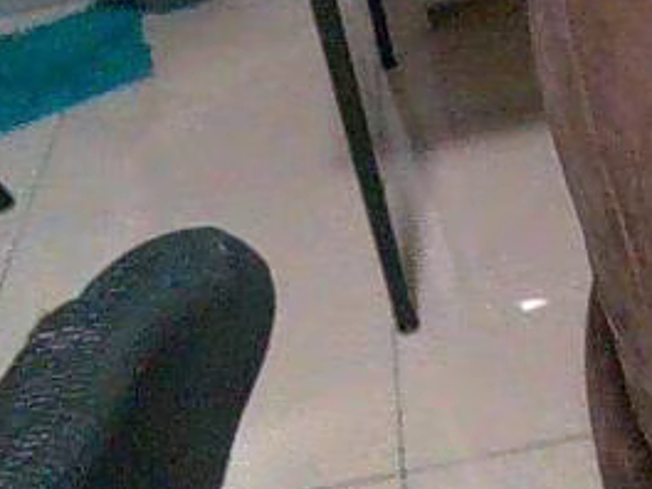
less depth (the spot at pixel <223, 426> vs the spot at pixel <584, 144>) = spot at pixel <223, 426>
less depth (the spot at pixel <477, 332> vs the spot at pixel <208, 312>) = spot at pixel <208, 312>
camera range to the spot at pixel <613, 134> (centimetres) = 40.4
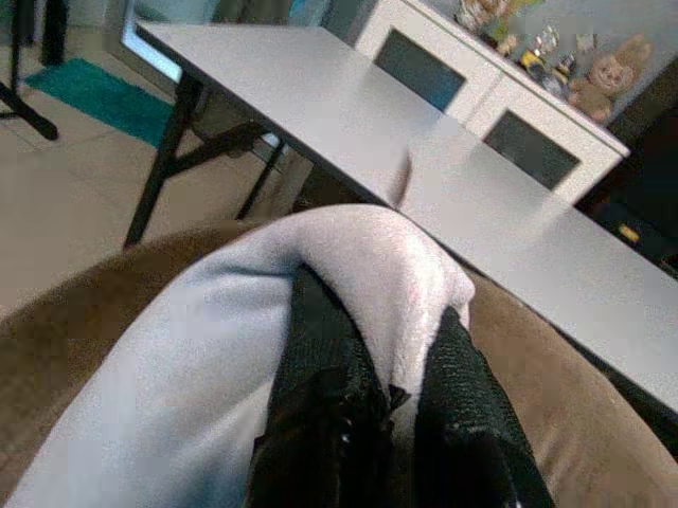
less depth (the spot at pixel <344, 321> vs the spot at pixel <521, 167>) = spot at pixel <344, 321>
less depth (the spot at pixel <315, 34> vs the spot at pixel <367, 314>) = spot at pixel <367, 314>
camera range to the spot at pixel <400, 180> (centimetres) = 63.2
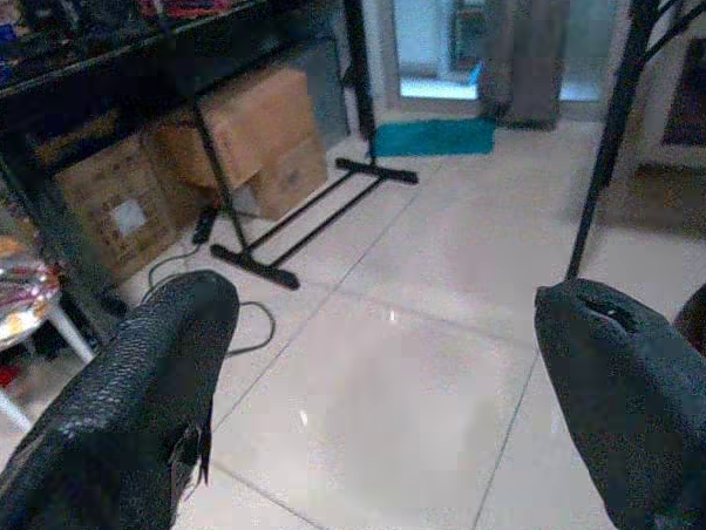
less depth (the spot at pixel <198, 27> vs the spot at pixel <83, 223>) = spot at pixel <198, 27>
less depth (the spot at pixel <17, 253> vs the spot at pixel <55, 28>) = spot at pixel <17, 253>
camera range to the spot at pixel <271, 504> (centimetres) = 80.7
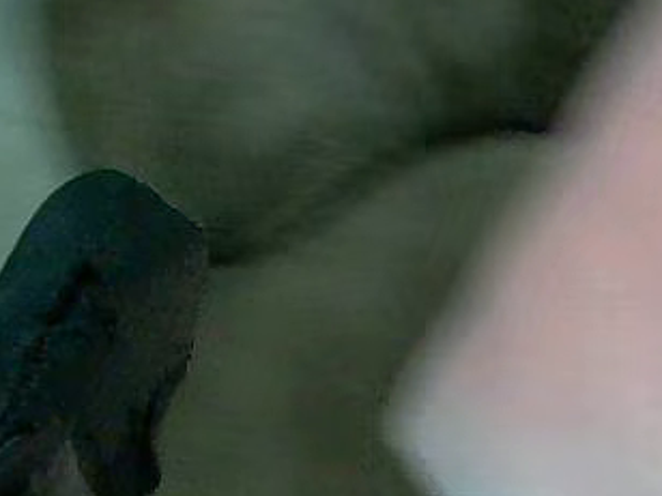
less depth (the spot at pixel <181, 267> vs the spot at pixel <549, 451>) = spot at pixel <181, 267>
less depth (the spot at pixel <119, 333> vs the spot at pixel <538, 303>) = spot at pixel <119, 333>
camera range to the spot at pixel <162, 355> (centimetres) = 8.7
